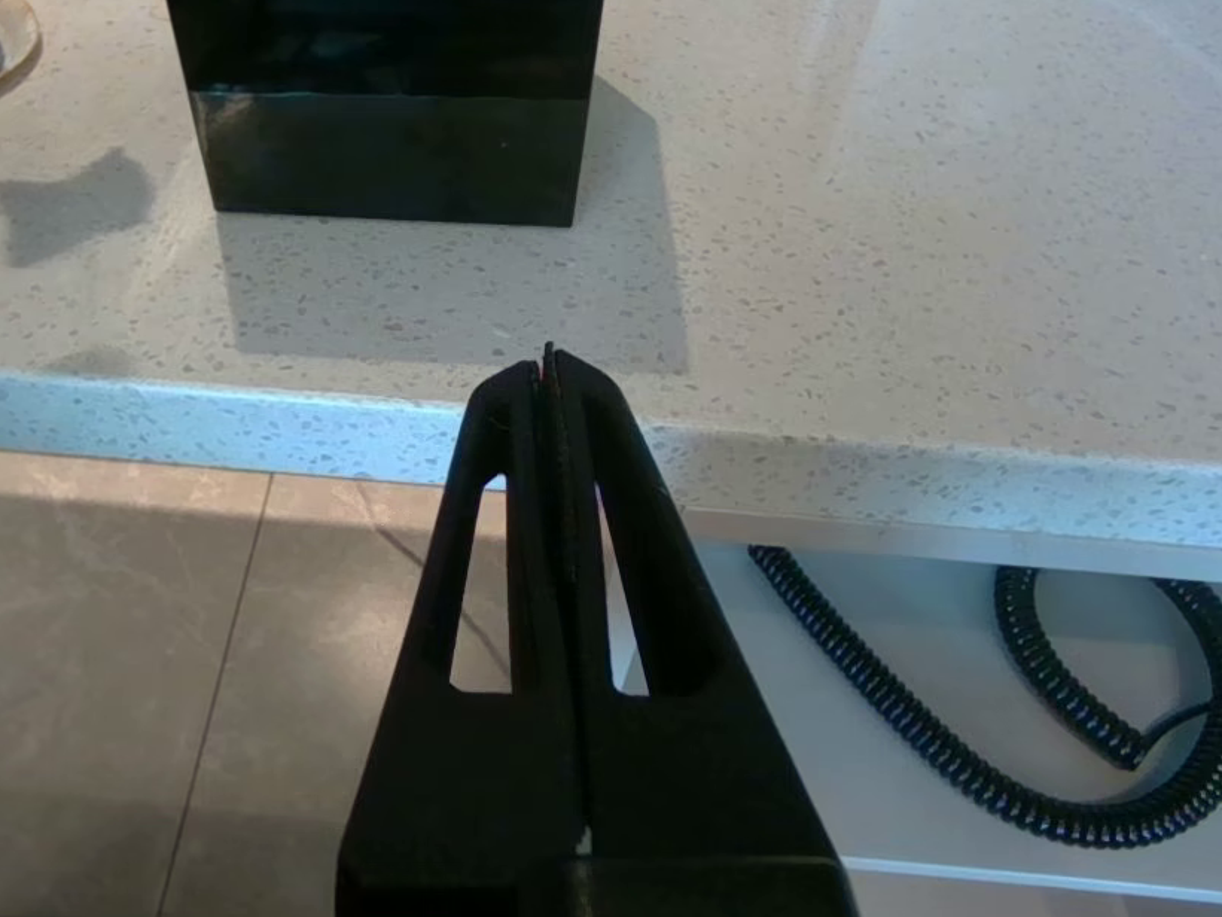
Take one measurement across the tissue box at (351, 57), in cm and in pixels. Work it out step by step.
Physical span: about 12.4 cm
Edge pixels: (179, 57), (596, 57)
Apparent span = 596 - 179 = 417 px
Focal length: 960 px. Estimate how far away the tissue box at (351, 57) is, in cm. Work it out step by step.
Depth = focal length * physical span / apparent span = 960 * 12.4 / 417 = 28.5 cm
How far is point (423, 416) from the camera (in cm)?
29.3
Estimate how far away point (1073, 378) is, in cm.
30.7
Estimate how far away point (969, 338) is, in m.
0.317
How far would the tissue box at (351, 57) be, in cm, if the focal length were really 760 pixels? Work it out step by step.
Depth = focal length * physical span / apparent span = 760 * 12.4 / 417 = 22.6 cm
